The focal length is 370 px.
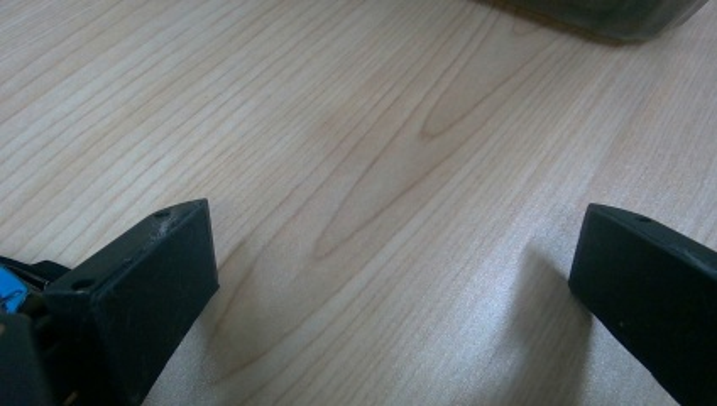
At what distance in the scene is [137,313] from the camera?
0.060m

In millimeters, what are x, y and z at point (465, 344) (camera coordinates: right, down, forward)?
(27, 35, 91)

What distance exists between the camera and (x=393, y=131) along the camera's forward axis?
117 millimetres

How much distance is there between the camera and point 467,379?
87 millimetres

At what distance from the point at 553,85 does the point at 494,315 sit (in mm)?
83

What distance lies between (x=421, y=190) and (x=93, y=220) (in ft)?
0.309

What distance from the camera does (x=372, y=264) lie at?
0.323 feet

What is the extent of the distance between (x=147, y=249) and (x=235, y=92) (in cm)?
7.5

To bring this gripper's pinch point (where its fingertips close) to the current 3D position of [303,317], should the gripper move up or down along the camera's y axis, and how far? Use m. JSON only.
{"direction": "down", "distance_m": 0.021}

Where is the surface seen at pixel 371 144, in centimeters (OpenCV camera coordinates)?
(0.4, -1.8, 11.4)

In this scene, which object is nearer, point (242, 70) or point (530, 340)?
point (530, 340)

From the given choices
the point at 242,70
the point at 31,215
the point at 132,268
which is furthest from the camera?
the point at 242,70

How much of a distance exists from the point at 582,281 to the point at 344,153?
0.237ft

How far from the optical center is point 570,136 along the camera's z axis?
116mm

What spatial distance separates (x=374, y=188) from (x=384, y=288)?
0.029 metres

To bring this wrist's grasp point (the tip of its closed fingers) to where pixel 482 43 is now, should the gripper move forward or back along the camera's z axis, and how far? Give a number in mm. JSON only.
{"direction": "forward", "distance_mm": 20}

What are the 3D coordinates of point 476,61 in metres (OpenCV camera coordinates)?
(0.041, -0.050, 0.129)

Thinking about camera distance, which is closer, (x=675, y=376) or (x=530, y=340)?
(x=675, y=376)

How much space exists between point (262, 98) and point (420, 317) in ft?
0.277

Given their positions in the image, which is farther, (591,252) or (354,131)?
(354,131)

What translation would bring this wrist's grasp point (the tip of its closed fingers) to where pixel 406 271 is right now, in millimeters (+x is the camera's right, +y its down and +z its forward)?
(3, 11, -16)

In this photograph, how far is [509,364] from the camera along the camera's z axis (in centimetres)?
8.9

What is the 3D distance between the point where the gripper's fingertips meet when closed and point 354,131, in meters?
0.032

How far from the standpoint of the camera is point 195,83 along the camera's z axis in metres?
0.124

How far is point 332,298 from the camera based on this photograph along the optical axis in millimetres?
95

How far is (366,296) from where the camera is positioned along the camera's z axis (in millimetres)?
95

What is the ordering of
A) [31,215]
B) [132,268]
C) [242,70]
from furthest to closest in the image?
[242,70] > [31,215] > [132,268]
